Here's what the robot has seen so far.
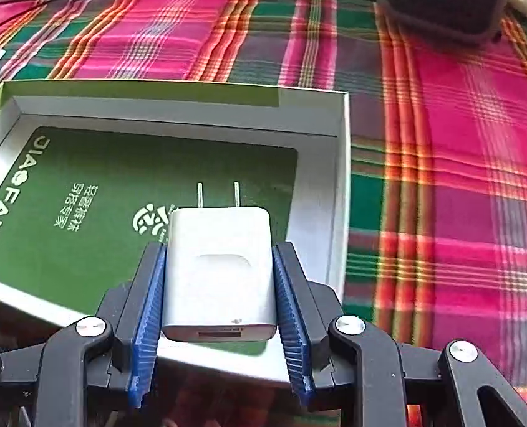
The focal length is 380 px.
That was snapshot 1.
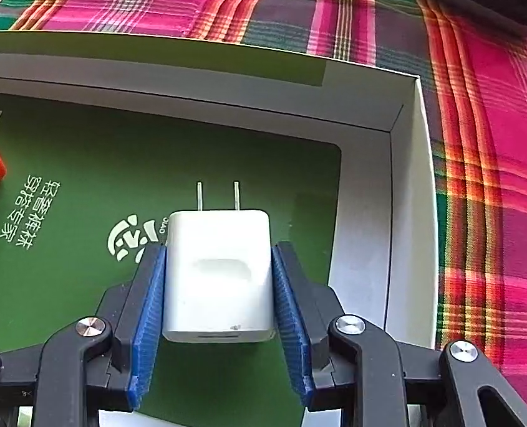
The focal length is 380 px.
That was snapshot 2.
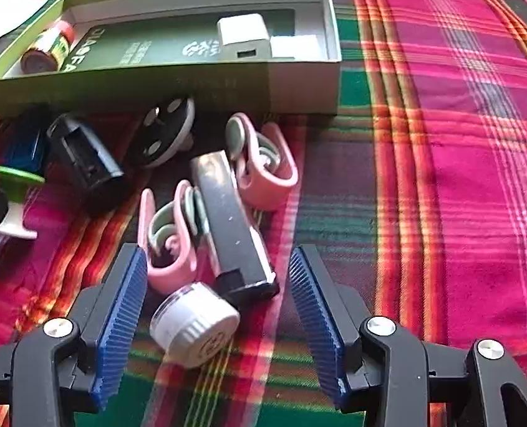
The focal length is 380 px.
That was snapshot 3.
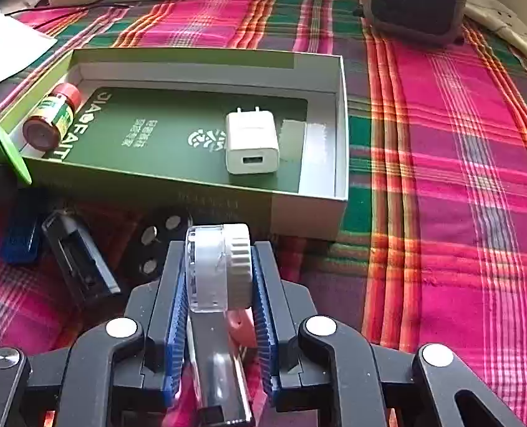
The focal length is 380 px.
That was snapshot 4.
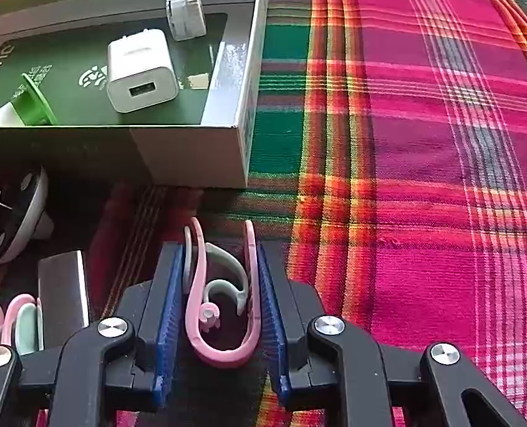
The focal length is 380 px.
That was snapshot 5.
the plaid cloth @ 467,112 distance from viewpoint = 0.164m.
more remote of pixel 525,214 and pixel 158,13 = Pixel 158,13.
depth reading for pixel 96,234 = 0.144m.
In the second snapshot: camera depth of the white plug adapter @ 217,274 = 0.111m.
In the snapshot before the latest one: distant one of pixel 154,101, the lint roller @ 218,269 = Pixel 154,101.
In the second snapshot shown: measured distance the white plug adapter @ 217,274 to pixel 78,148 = 0.091m.
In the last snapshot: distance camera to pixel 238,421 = 0.107m.
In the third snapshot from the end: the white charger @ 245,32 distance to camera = 0.226m.
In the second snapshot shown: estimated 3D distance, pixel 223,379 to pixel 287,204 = 0.069m.
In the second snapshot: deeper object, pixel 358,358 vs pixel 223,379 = Pixel 223,379.
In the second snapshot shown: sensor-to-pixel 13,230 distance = 0.132m.
